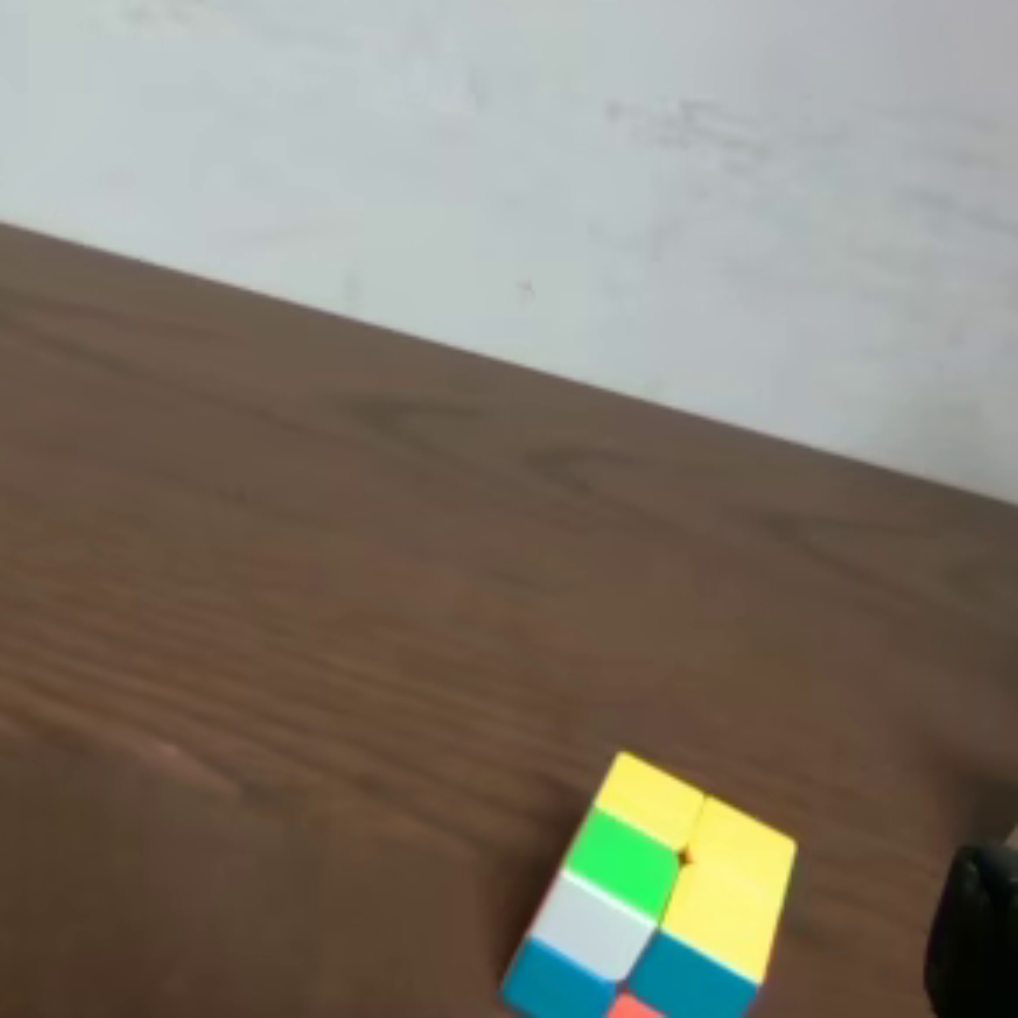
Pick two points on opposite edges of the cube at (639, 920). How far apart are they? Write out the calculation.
Physical size ≈ 4.9 cm
Opposite edges: (555, 878), (761, 981)
Size in the image = √((761 - 555)² + (981 - 878)²) = 230 px
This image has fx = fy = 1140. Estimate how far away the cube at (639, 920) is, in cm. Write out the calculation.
Depth = focal length × physical size / size in the image = 1140 × 4.9 / 230 = 24.3 cm
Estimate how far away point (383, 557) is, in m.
0.440
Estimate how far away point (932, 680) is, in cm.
46.1
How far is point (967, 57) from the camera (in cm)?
51.6
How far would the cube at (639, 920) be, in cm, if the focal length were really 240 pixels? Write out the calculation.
Depth = focal length × physical size / size in the image = 240 × 4.9 / 230 = 5.1 cm
